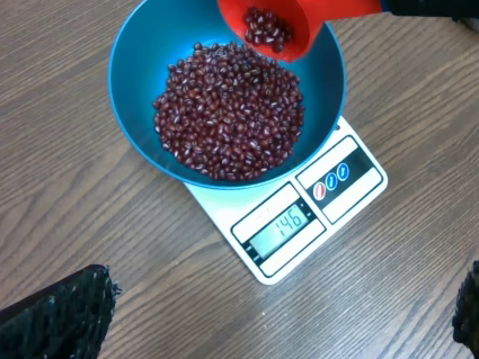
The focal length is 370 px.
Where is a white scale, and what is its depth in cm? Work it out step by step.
Position in the image: (280, 217)
Edge pixels: (225, 238), (358, 138)
Size in the image = sqrt((358 - 225)^2 + (238 - 138)^2) = 166 px
Physical size: about 15.1 cm
Distance = focal length * physical size / size in the image = 370 * 15.1 / 166 = 33.7 cm
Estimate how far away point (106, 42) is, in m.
0.36
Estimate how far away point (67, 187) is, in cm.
32.5
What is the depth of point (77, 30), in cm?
36.1
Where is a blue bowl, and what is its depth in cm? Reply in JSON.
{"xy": [176, 20], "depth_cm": 29.5}
